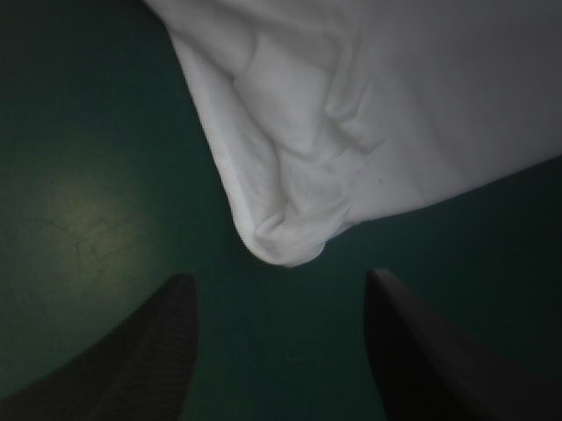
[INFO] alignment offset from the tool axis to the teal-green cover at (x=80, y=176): left by 10 cm, up by 0 cm
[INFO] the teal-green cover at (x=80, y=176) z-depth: 22 cm
